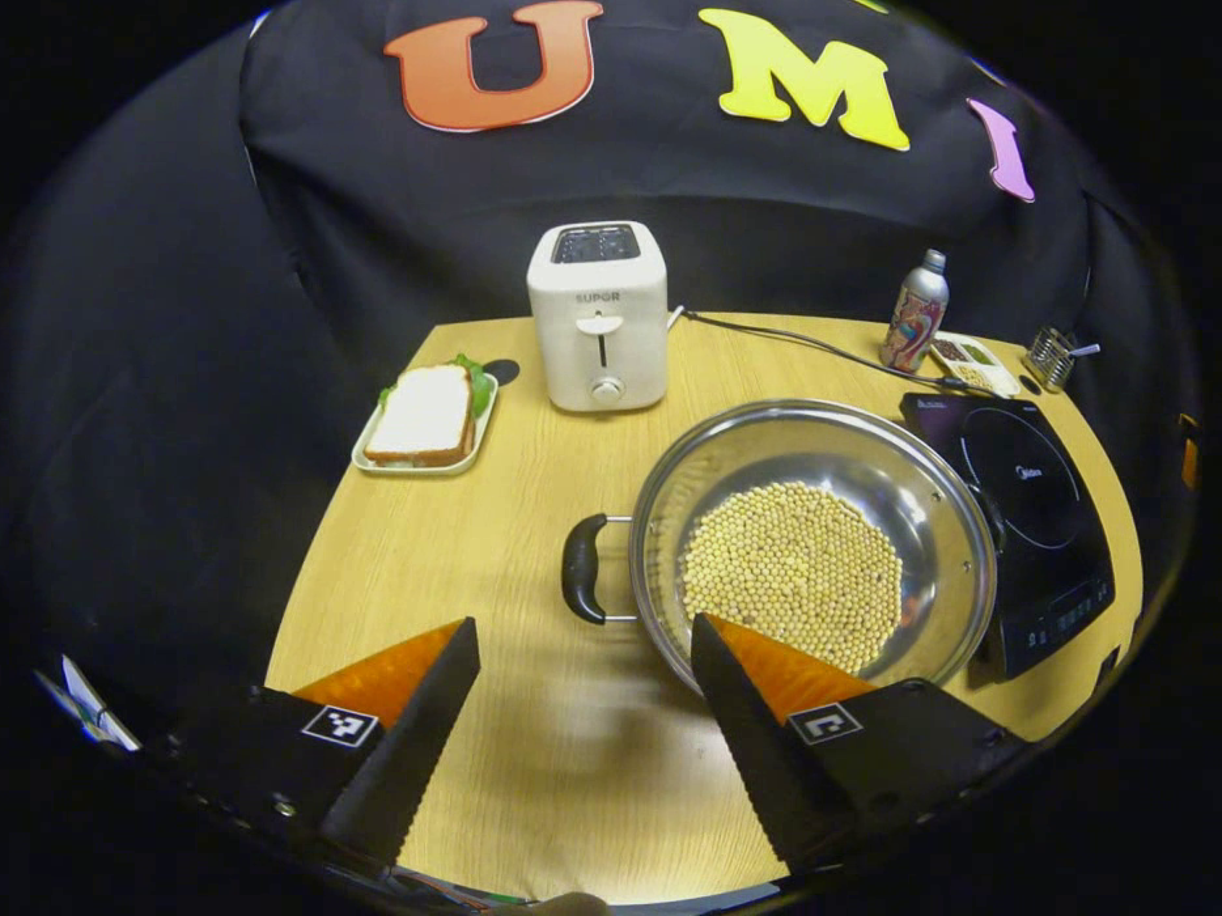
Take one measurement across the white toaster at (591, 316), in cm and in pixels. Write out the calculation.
Actual size ≈ 11.2 cm
Edges: (534, 318), (666, 314)
Apparent size = √((666 - 534)² + (318 - 314)²) = 132 px
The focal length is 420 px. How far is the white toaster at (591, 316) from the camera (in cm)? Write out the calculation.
Distance from the camera = focal length × actual size / apparent size = 420 × 11.2 / 132 = 35.6 cm
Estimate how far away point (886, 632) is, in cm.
22.5
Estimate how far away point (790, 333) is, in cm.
51.2
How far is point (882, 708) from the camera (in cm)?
6.0
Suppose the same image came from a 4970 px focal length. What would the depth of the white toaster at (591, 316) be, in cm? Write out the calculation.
Distance from the camera = focal length × actual size / apparent size = 4970 × 11.2 / 132 = 421.7 cm
